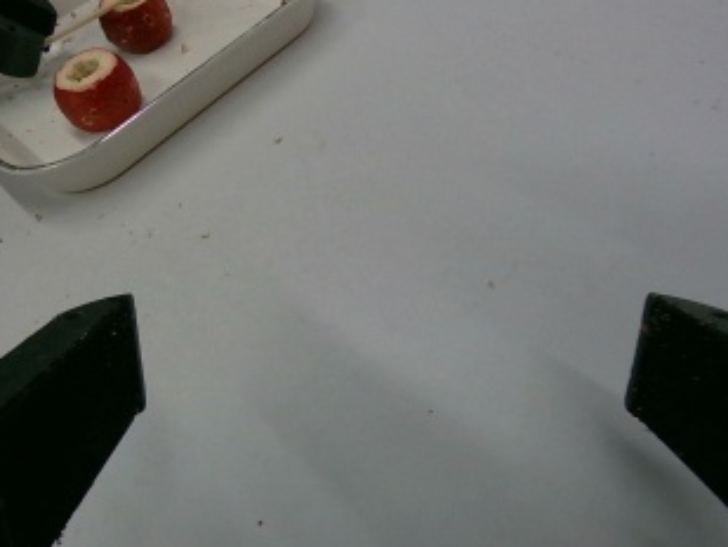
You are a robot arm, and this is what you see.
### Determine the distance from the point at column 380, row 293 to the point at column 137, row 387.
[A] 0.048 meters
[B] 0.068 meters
B

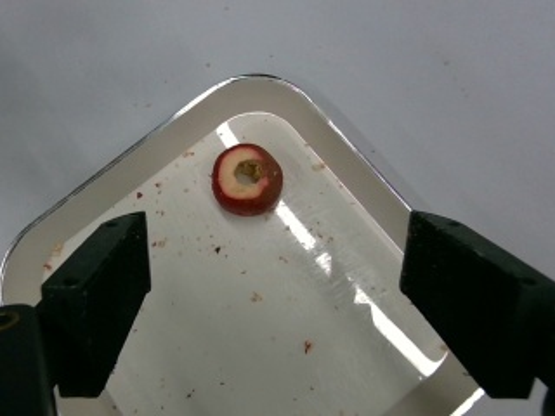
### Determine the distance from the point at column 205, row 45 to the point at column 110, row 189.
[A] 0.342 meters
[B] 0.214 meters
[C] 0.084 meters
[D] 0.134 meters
C

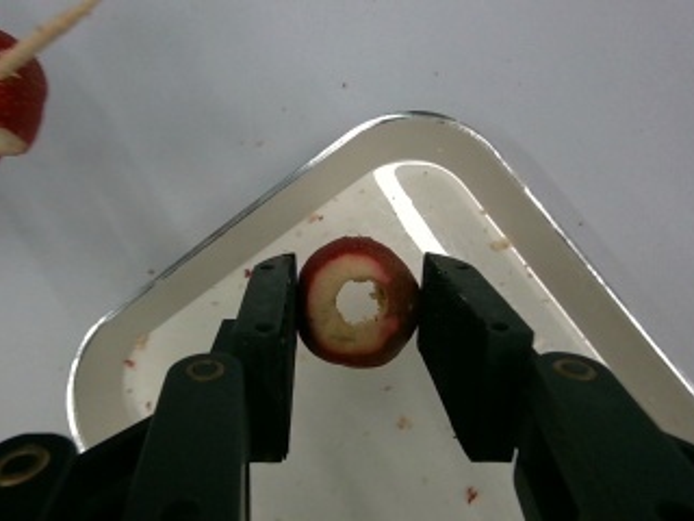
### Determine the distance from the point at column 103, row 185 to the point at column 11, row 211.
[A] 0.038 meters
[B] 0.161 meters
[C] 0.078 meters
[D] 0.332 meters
A

